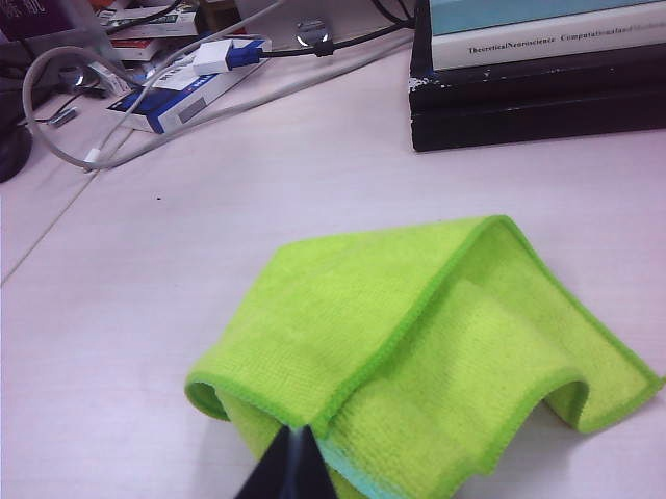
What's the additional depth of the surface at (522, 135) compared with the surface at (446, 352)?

16.2 centimetres

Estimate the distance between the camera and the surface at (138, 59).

66.6 centimetres

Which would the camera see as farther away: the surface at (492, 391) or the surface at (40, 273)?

the surface at (40, 273)

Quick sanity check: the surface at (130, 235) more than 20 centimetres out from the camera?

yes

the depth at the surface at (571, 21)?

33.1 centimetres

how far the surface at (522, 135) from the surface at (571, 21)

8.2 centimetres

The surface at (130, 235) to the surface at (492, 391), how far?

31.9 centimetres

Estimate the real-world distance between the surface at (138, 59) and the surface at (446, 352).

64.9 centimetres

